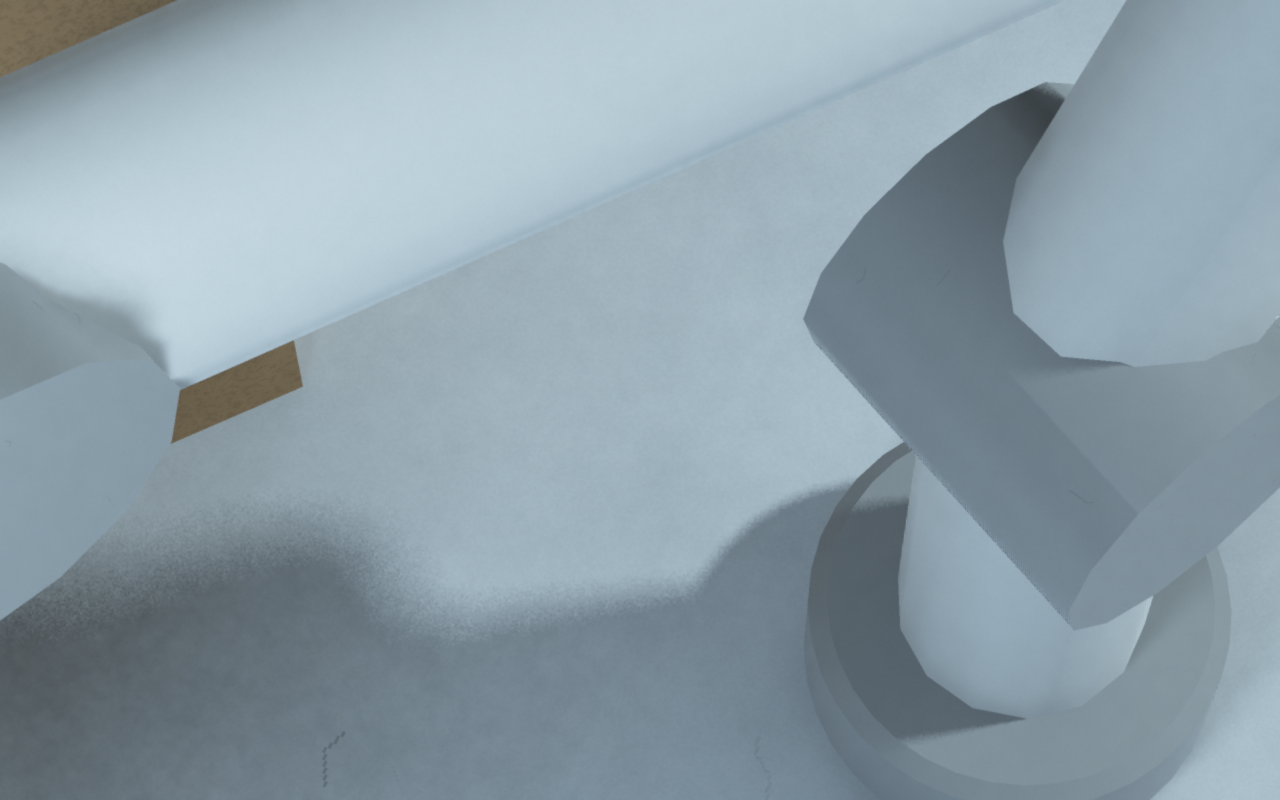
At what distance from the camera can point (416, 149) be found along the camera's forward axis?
0.605 metres

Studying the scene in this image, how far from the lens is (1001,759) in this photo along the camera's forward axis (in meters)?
0.882

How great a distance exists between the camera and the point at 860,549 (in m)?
0.901

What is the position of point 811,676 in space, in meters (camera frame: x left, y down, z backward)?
(-0.038, 0.061, -0.912)

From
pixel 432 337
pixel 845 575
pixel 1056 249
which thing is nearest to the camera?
pixel 1056 249

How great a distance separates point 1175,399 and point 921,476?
0.094 m

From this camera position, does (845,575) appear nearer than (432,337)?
Yes

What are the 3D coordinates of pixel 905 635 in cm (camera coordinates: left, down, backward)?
(-5.7, 5.1, -89.2)

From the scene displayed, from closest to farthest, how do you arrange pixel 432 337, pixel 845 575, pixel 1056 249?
pixel 1056 249, pixel 845 575, pixel 432 337

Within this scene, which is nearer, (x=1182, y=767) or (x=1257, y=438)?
(x=1257, y=438)

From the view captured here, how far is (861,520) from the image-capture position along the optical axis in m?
0.904

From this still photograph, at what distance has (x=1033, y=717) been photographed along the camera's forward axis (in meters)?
0.886

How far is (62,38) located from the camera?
0.773 meters

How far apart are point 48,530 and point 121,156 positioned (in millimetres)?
64

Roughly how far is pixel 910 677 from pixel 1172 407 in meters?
0.168

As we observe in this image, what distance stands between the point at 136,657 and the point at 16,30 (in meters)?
0.208

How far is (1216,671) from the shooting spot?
89.2cm

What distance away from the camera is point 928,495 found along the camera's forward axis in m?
0.818

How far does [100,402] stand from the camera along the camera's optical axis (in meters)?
0.608

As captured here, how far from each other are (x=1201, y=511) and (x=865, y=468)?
0.187m

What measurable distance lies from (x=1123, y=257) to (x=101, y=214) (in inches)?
8.00

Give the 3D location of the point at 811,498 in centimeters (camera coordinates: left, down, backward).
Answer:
(-3.9, 2.2, -94.4)
